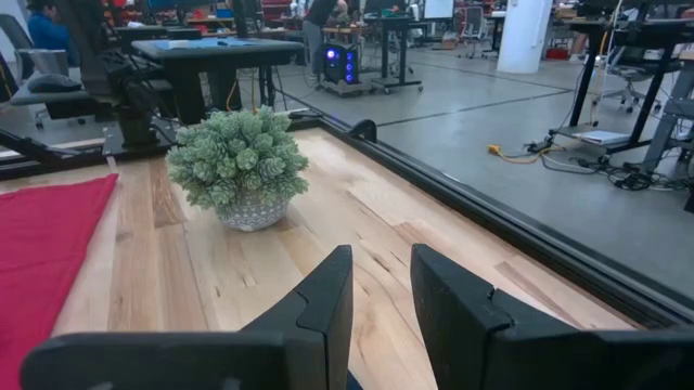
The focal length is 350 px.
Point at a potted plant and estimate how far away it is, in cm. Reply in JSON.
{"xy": [236, 161], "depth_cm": 35.3}
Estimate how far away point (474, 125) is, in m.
3.48
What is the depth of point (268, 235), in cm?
42.3
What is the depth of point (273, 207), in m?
0.40
